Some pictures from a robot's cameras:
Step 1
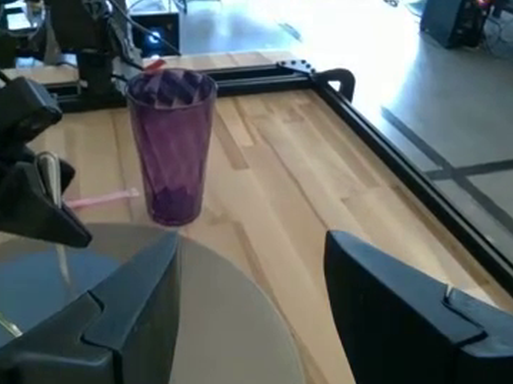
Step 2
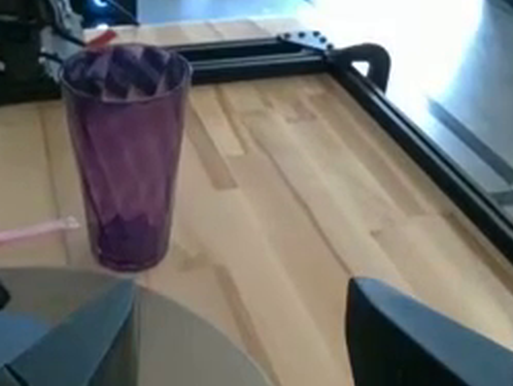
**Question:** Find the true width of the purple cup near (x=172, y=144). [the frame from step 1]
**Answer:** About 0.075 meters.

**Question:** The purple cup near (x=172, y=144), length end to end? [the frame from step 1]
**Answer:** About 0.170 meters, I think.

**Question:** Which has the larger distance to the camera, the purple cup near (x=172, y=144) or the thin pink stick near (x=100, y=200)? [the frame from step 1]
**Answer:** the thin pink stick

